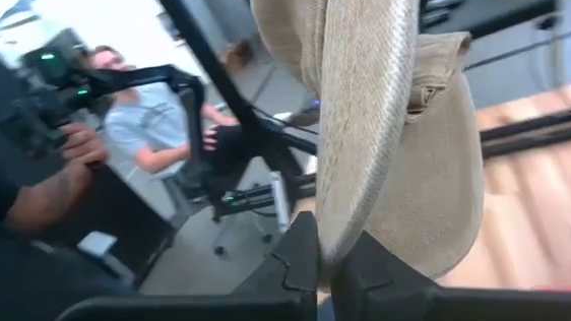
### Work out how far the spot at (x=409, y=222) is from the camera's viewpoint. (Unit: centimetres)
13.7 centimetres

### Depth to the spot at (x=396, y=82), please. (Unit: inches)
2.7 inches

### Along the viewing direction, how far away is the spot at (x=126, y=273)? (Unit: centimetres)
162.7 centimetres

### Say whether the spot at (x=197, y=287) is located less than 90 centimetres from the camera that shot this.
nope

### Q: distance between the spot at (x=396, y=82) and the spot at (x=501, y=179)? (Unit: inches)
26.8 inches

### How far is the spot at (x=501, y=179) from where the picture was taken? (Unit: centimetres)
62.3 centimetres

